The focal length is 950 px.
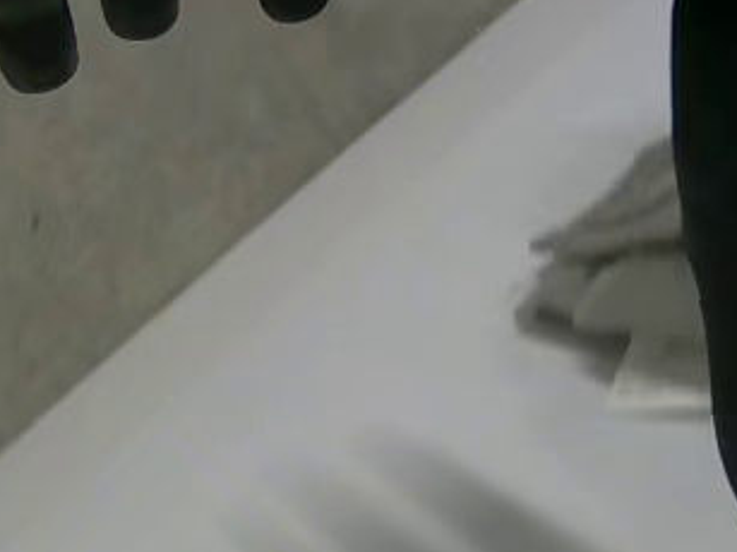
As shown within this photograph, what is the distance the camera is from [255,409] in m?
0.45

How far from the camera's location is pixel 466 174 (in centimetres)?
54.3

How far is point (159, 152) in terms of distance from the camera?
64.9 cm

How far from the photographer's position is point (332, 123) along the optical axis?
2.291 ft

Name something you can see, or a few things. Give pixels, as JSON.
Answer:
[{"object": "towel", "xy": [615, 279]}]

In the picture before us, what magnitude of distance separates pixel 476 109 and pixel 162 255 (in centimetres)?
23.4

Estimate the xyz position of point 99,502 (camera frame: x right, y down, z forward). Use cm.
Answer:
(-13.5, 11.4, 45.8)

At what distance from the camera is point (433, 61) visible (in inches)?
28.49

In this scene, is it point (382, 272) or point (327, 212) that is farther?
point (327, 212)

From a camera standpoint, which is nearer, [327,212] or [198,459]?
[198,459]

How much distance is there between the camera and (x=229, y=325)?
0.56m

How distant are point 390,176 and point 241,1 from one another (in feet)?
0.55

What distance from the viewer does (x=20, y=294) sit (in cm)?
62.1

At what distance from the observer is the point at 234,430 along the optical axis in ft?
1.45

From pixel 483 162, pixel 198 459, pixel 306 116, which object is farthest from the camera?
pixel 306 116

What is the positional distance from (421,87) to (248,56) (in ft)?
0.43

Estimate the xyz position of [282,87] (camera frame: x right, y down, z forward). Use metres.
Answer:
(-0.062, -0.131, 0.680)

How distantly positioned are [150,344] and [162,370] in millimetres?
53
